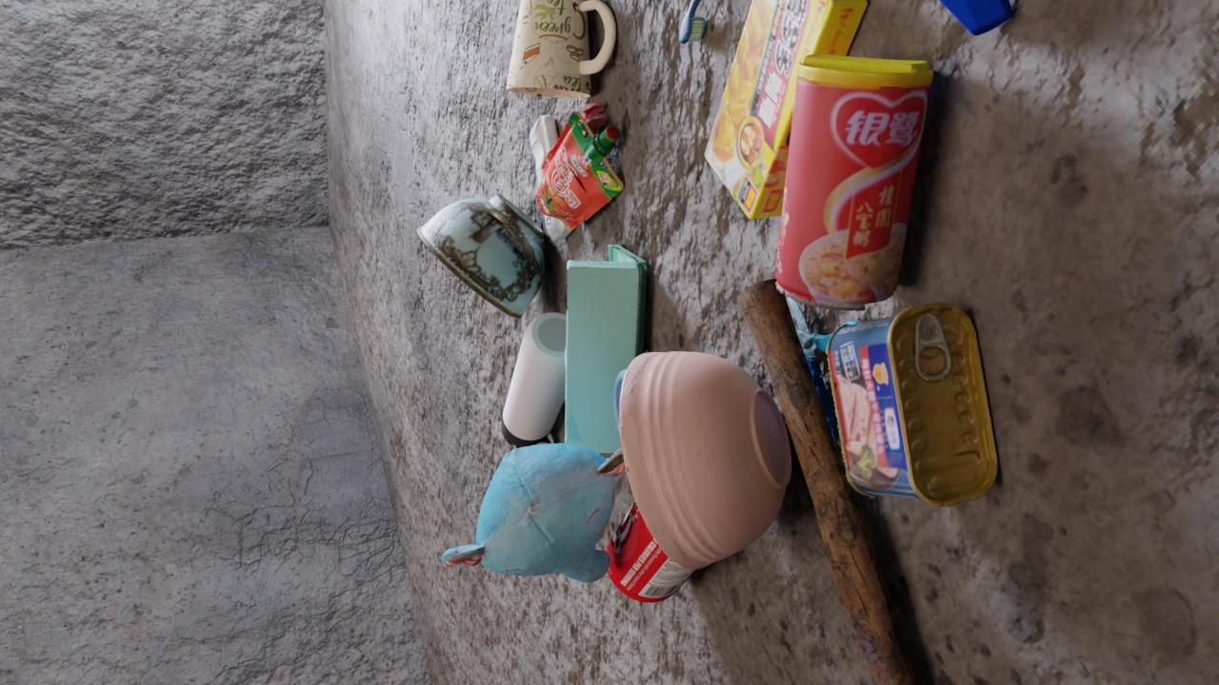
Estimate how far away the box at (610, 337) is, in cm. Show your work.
Edge pixels: (610, 245), (604, 455)
True span ≈ 20.1 cm
Span in pixels = √((610 - 604)² + (455 - 245)²) = 210 px
Focal length ≈ 870 px
Distance from the camera = focal length × true span / span in pixels = 870 × 20.1 / 210 = 83.3 cm
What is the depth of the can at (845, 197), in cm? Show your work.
Edge pixels: (867, 57), (835, 309)
True span ≈ 13.5 cm
Span in pixels = √((867 - 835)² + (309 - 57)²) = 254 px
Distance from the camera = focal length × true span / span in pixels = 870 × 13.5 / 254 = 46.2 cm
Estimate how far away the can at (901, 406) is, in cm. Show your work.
Edge pixels: (906, 307), (940, 506)
True span ≈ 10.5 cm
Span in pixels = √((940 - 906)² + (506 - 307)²) = 202 px
Distance from the camera = focal length × true span / span in pixels = 870 × 10.5 / 202 = 45.2 cm
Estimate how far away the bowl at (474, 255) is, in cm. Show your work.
Edge pixels: (435, 213), (534, 297)
True span ≈ 15.2 cm
Span in pixels = √((534 - 435)² + (297 - 213)²) = 130 px
Distance from the camera = focal length × true span / span in pixels = 870 × 15.2 / 130 = 101.7 cm
